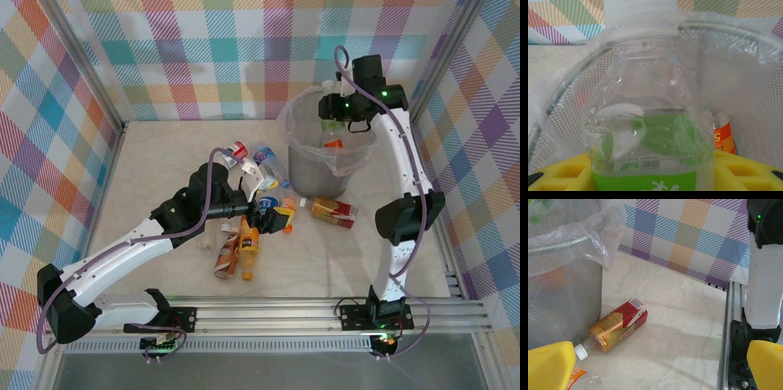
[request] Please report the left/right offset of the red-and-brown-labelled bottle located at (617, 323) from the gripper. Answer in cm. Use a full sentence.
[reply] Relative to the jaws, the side-to-side position of the red-and-brown-labelled bottle located at (617, 323) is 9.5cm left.
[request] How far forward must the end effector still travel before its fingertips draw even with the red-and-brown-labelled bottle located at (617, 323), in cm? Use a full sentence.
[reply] In the pointing direction, the distance still to close between the jaws and the red-and-brown-labelled bottle located at (617, 323) is 24.2cm.
